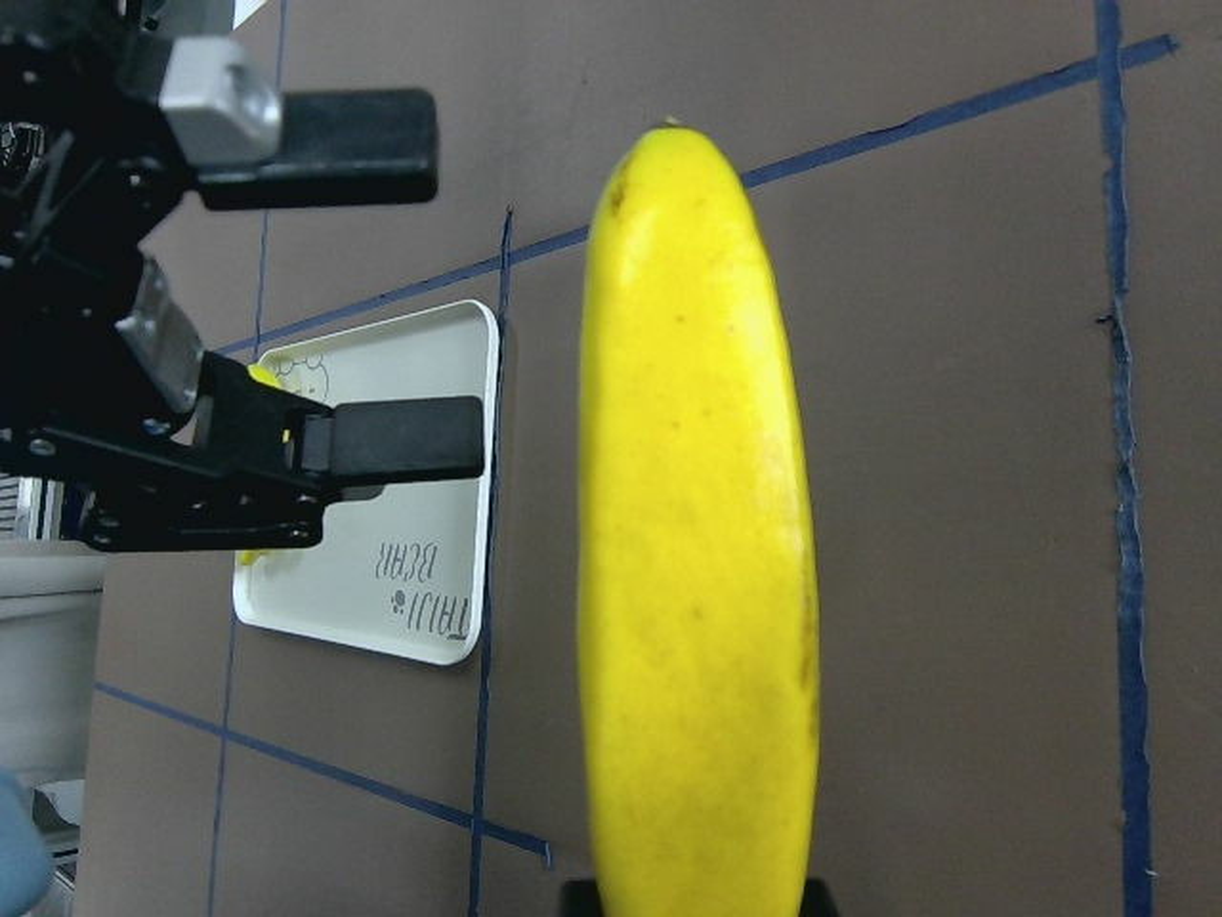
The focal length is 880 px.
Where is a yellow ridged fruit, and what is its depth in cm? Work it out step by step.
Position in the image: (697, 625)
Opposite edges: (581, 523), (810, 520)
Apparent size = sqrt((810 - 581)^2 + (523 - 520)^2) = 229 px
Actual size: about 3.3 cm
Distance = focal length * actual size / apparent size = 880 * 3.3 / 229 = 12.7 cm
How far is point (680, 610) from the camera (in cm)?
12.1
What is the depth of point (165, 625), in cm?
100.6
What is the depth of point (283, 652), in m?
0.810
